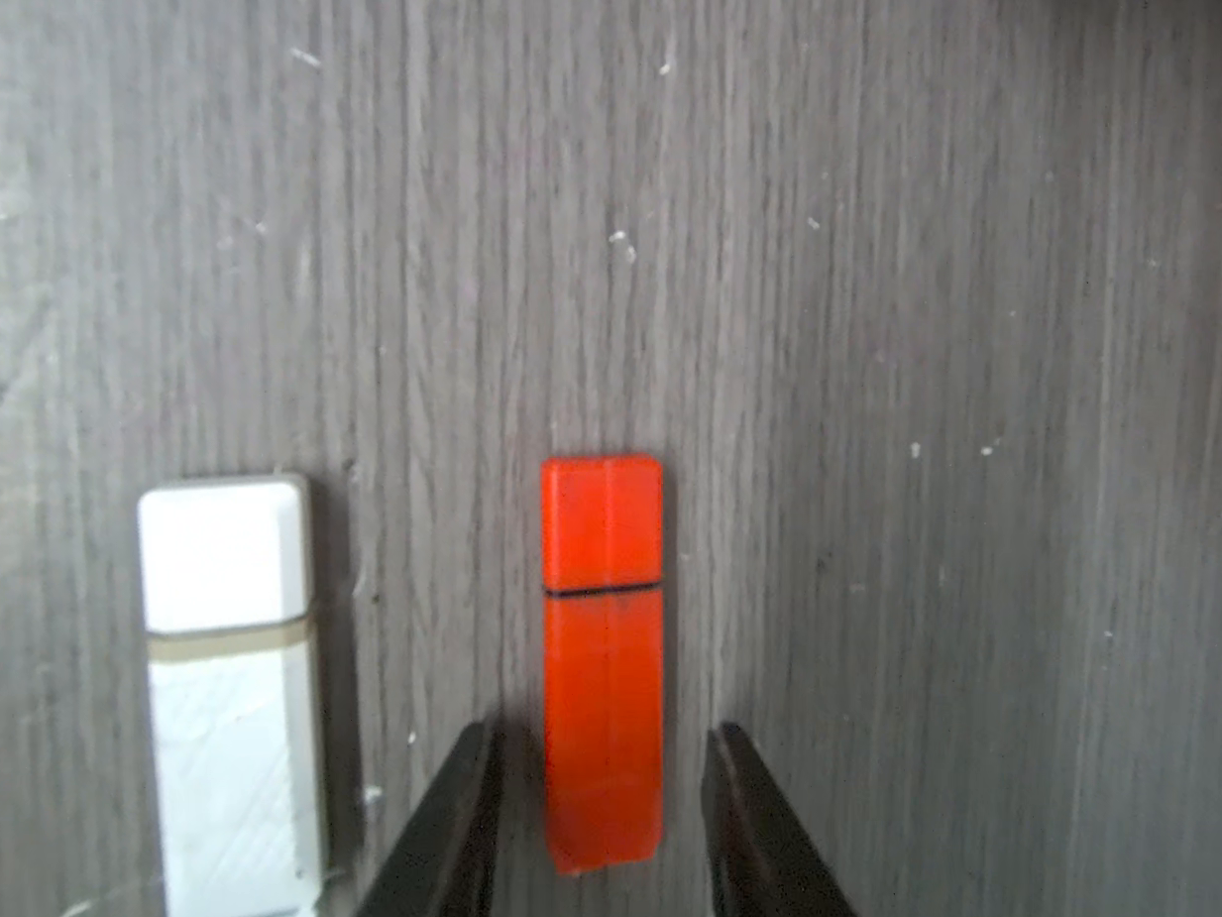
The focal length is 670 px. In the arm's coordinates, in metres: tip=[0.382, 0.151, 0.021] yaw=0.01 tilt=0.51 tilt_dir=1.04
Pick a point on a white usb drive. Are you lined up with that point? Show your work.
White usb drive: pixel (223, 531)
Where the gripper would land: (619, 753)
Gap right in the image: about -0.051 m
Gap up in the image: about 0.034 m
Image right, in the arm's axes = (cos(yaw), sin(yaw)) = (cos(0.01), sin(0.01)) = (1.000, 0.010)
Image up, in the arm's axes = (-sin(yaw), cos(yaw)) = (-0.010, 1.000)
Move = gap right * image right + gap up * image up = -0.051 * (1.000, 0.010) + 0.034 * (-0.010, 1.000) = (-0.051, 0.033) m
New position = tip + move = (0.382, 0.151) + (-0.051, 0.033) = (0.331, 0.184) m
Distance to move = sqrt((-0.051)^2 + 0.033^2) = 0.061 m
Lined up (within 0.02 m)? 0.061 >= 0.02, so no
